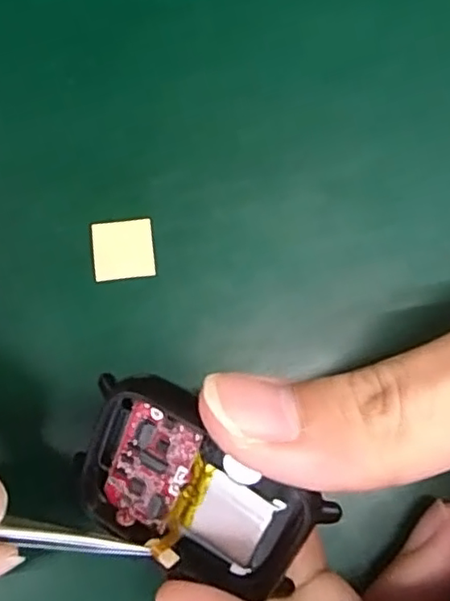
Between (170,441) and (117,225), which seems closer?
(170,441)

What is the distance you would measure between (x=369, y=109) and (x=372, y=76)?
10 millimetres

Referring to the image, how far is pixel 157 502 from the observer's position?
122 mm

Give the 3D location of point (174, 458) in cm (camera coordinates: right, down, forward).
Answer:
(-1.0, 3.0, 11.7)

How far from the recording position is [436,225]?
0.520 ft

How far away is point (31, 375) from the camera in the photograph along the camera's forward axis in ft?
0.475

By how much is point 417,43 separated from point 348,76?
0.076ft

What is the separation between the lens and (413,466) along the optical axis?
0.100 metres

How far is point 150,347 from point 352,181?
69mm

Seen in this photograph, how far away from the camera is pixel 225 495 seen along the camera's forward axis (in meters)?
0.116

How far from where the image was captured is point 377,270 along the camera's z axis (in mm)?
156

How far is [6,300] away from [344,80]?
0.110 metres

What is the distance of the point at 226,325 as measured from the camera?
0.151 m

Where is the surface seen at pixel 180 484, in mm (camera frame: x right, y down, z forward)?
(-9, 35, 119)

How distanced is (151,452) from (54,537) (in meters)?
0.025

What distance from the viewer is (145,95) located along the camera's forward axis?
164mm

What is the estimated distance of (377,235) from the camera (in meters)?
0.158

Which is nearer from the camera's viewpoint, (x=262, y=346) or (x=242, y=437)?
(x=242, y=437)

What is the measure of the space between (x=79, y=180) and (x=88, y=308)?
0.116 ft

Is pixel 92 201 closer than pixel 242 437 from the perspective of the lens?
No

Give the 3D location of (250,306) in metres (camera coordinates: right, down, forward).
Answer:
(0.006, 0.001, 0.153)
